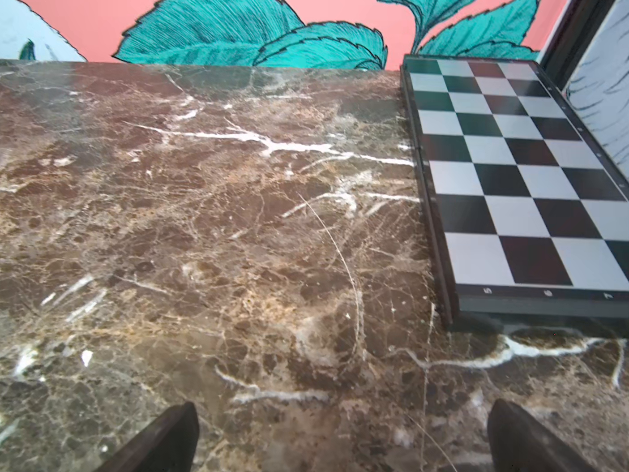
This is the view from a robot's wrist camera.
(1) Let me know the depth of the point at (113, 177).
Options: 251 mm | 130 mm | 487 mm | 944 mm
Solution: 251 mm
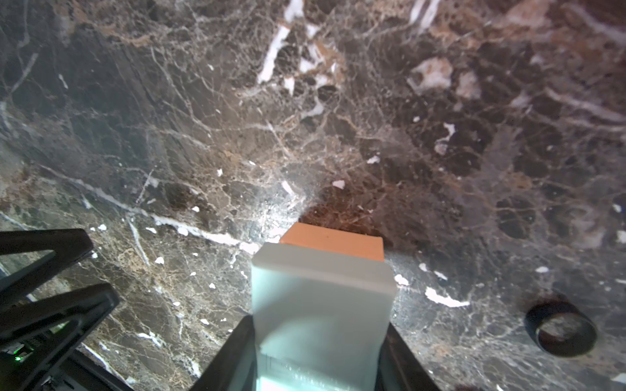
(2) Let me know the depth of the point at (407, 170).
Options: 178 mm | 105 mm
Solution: 105 mm
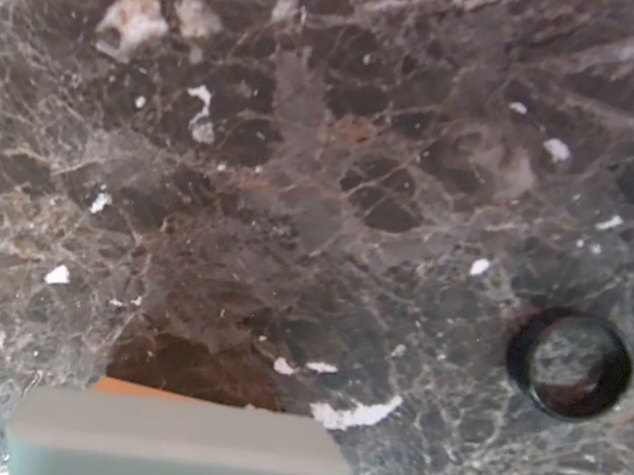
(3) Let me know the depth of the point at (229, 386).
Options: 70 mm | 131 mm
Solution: 131 mm
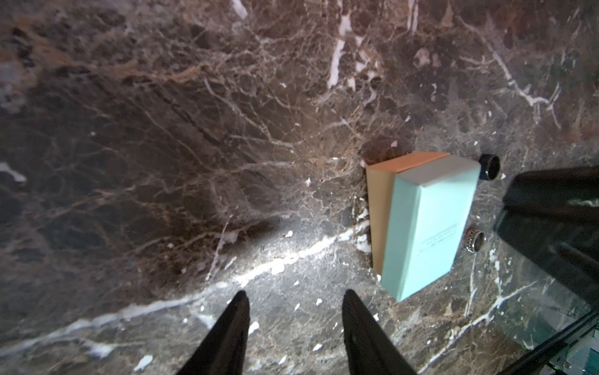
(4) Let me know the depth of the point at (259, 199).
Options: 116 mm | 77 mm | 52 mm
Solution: 116 mm
